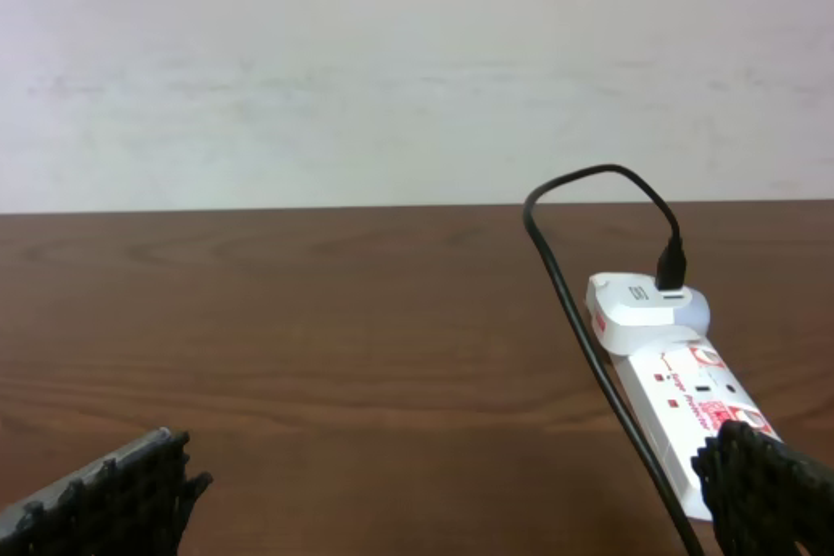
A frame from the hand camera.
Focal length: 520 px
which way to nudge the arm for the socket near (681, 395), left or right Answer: In the photo, the socket near (681, 395) is found to the right of the gripper.
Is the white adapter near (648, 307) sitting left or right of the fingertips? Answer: Aligning the TCP with the white adapter near (648, 307) requires a shift to the right.
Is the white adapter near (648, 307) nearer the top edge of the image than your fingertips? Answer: Yes.
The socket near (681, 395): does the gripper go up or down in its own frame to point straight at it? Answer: In the gripper's own frame, pointing straight at the socket near (681, 395) requires the gripper to move down.
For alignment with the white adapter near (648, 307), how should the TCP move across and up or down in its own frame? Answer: The sideways and vertical offset from the gripper's axis to the white adapter near (648, 307) is 136 millimeters to the right and 80 millimeters down.
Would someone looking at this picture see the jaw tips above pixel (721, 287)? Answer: No.
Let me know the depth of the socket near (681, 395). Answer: The camera sees the socket near (681, 395) at a depth of 307 millimeters.
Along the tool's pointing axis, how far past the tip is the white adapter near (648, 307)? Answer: Along the gripper's pointing direction, the white adapter near (648, 307) lies ahead of the fingertips by 230 millimeters.
